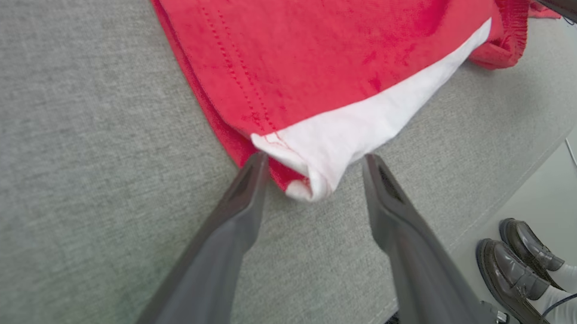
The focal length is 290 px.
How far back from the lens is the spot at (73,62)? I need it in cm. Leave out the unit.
9.4
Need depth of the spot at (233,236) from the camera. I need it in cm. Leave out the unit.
7.6
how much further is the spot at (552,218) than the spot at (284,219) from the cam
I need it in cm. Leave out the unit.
79.5
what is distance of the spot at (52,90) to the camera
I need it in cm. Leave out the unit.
9.1
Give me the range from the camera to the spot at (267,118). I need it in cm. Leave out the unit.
11.4
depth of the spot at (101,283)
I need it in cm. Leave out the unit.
8.8
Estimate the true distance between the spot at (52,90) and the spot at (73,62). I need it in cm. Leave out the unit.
1.1
